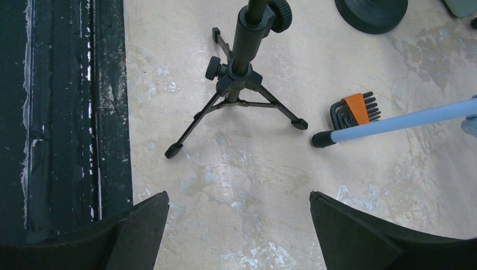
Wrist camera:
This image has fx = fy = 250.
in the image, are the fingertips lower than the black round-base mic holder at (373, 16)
yes

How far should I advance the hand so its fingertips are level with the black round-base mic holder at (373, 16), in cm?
28.1 centimeters

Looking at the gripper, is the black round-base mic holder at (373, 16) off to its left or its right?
right

